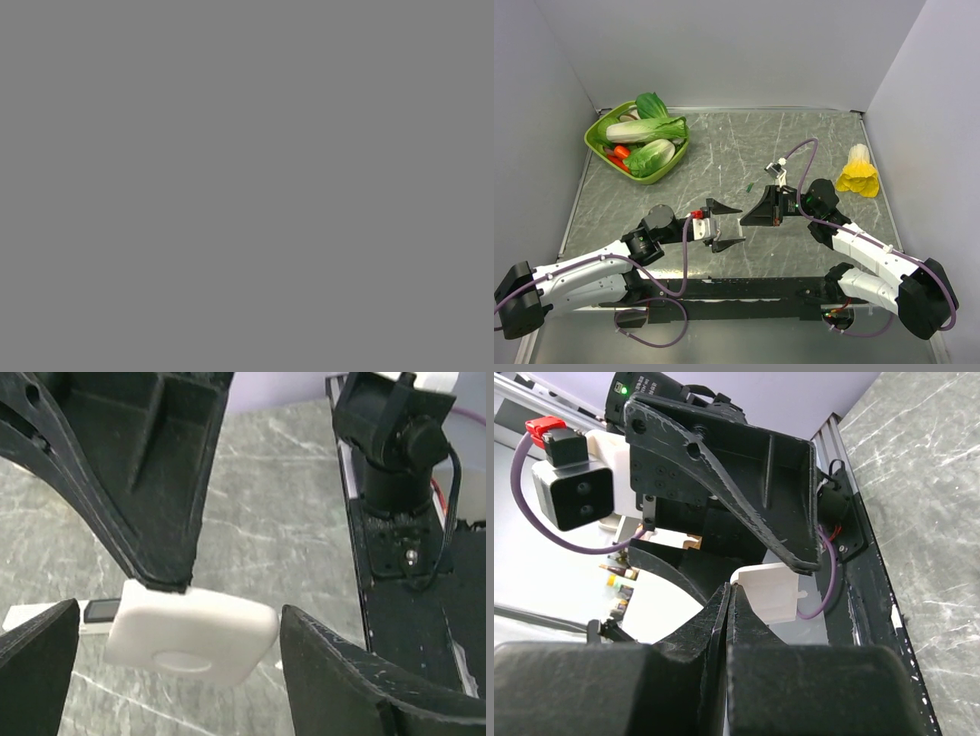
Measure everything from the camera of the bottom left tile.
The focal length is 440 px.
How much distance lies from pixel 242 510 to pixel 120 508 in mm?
401

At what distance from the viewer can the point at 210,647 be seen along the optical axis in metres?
0.131

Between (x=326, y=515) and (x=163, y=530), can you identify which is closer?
(x=163, y=530)

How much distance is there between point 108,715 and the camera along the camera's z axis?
0.380 metres

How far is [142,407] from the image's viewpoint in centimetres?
15.6

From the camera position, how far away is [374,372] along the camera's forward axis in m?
0.368

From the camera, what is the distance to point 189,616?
0.122 m

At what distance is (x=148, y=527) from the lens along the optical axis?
4.98 inches

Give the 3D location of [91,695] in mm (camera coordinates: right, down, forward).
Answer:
(-144, 134, 397)

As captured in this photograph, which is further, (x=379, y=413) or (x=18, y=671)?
(x=379, y=413)

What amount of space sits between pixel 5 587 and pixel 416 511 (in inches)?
18.84

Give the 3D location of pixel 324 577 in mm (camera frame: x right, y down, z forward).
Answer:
(78, 23, 438)

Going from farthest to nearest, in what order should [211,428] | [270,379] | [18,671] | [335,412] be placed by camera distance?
1. [270,379]
2. [335,412]
3. [211,428]
4. [18,671]

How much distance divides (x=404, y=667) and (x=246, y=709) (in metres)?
0.133

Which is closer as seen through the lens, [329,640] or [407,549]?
[329,640]

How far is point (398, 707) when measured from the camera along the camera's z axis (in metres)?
0.068

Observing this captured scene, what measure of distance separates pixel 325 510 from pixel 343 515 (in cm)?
2.2

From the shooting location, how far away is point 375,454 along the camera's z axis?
0.381m

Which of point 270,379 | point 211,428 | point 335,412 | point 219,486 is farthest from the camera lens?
point 270,379

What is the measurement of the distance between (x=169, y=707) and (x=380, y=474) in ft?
0.936

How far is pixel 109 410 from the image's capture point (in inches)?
5.99

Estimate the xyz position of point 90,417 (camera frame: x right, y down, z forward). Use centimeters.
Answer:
(-5.3, -4.8, 14.7)

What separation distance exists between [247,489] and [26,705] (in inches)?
18.44
